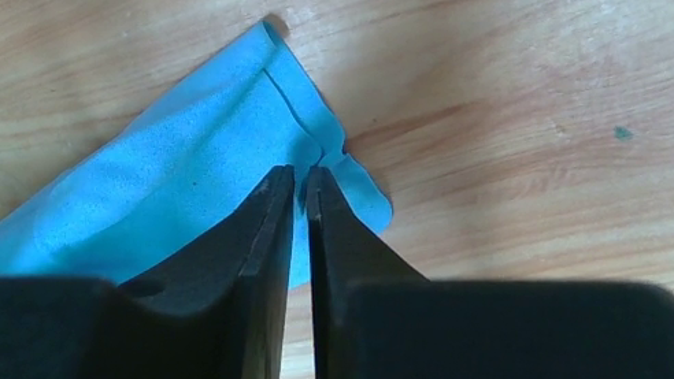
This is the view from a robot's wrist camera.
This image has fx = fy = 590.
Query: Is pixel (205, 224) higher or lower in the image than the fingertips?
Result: lower
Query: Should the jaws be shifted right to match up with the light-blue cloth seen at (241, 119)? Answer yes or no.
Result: no
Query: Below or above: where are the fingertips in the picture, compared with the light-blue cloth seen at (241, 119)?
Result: below
